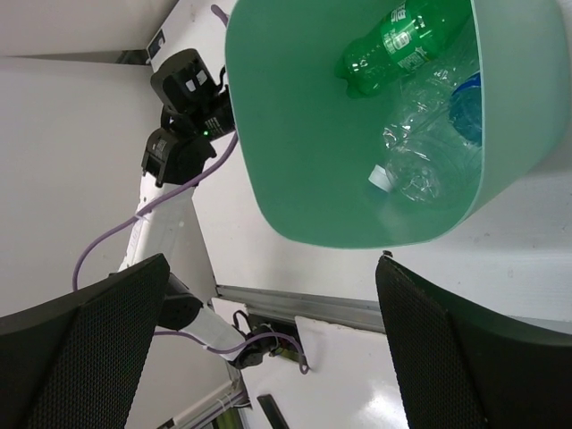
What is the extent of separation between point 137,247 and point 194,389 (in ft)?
2.467

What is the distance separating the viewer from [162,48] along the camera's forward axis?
90.2cm

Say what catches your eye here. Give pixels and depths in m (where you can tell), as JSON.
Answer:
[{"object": "blue-labelled bottle", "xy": [466, 107], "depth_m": 0.331}, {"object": "translucent green bottle", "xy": [403, 39], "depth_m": 0.315}, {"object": "bin", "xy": [308, 170], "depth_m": 0.356}, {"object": "plain clear bottle", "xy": [416, 170]}]

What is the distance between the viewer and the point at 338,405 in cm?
74.5

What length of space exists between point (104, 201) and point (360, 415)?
80.7 cm

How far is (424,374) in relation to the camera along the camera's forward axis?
97 millimetres

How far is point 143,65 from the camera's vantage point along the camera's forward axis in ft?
3.314

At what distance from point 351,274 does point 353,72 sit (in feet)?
1.191

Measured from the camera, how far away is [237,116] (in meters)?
0.312

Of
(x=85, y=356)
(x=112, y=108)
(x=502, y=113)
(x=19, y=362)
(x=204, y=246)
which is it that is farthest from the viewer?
(x=204, y=246)

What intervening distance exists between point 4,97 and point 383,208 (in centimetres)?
91.2

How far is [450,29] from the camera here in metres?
0.304

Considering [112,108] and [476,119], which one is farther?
[112,108]

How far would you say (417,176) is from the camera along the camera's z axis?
41.5cm

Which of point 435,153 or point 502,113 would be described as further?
point 435,153

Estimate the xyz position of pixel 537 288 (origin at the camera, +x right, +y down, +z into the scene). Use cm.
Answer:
(29.4, 8.0, 40.4)

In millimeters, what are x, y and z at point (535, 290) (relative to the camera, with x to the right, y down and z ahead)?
(293, 83, 407)

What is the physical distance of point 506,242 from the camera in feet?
1.368
